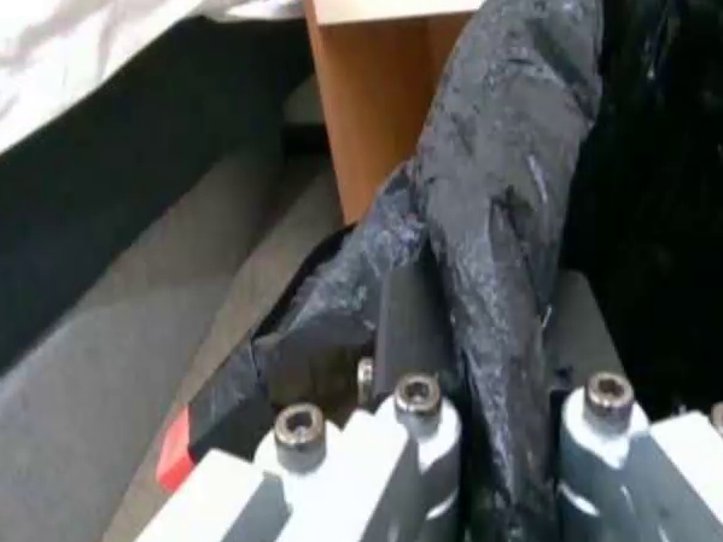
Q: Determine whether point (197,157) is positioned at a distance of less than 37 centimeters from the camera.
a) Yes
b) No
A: b)
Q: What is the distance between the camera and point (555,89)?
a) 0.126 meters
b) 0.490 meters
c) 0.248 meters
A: a)
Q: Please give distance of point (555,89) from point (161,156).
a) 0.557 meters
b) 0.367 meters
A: a)
